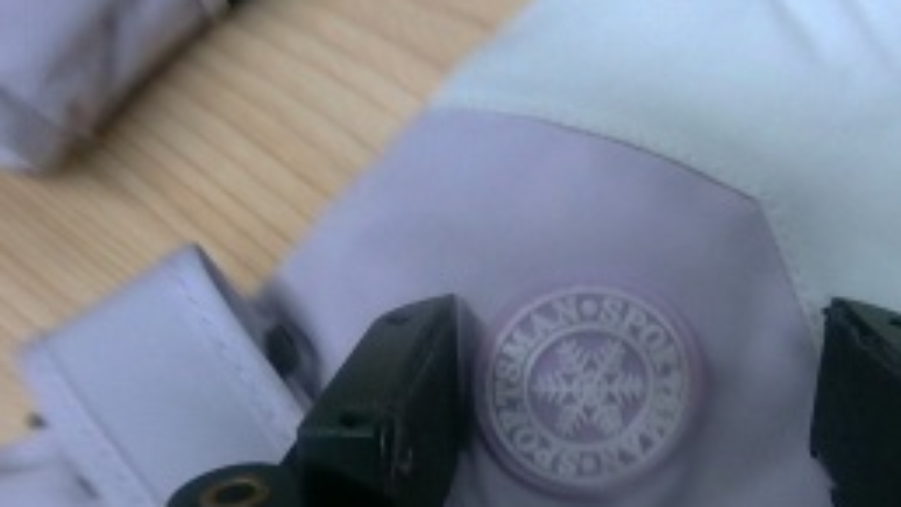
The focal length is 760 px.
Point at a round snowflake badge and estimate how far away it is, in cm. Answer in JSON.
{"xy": [588, 389], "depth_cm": 10.3}
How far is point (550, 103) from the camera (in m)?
0.11
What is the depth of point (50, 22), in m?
0.14
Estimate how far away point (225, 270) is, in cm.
15.2
